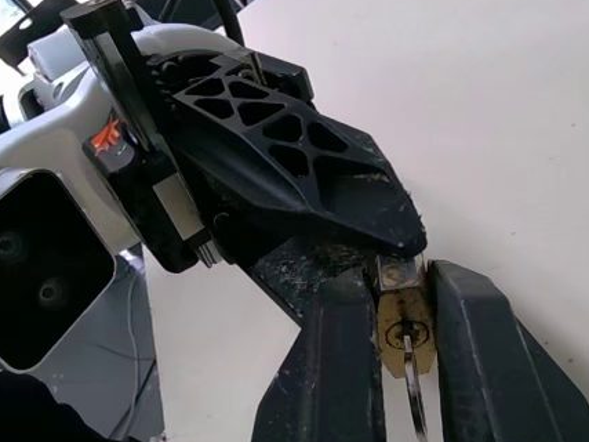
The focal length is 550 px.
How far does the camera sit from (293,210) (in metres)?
0.103

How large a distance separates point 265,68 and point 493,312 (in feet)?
0.323

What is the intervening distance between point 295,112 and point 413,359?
0.056 m

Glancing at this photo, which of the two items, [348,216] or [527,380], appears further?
[348,216]

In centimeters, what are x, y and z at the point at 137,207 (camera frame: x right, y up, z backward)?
(-4.1, 0.3, -14.6)

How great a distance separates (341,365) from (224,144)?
0.067 metres

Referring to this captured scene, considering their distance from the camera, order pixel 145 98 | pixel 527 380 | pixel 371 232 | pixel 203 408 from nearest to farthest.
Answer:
pixel 527 380 → pixel 371 232 → pixel 145 98 → pixel 203 408

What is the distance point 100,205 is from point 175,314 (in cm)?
18.8

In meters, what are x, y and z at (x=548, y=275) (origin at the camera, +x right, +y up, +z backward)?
(0.101, -0.022, -0.208)

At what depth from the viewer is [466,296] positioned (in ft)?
0.256

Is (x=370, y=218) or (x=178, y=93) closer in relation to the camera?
(x=370, y=218)

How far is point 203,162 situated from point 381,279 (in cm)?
5.4

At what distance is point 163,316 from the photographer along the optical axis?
1.111ft

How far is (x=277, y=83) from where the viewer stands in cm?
14.7

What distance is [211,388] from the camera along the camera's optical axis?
0.906 ft

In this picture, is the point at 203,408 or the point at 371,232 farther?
the point at 203,408

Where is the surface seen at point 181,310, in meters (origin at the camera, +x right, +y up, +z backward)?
(-0.068, -0.054, -0.334)

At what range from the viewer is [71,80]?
0.170 metres

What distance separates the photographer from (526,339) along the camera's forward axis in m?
0.071

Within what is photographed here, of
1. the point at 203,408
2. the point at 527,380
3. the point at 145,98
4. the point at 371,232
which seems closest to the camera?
the point at 527,380

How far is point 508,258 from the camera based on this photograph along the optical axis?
0.735ft

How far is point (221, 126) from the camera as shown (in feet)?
0.386

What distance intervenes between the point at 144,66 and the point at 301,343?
0.268 feet
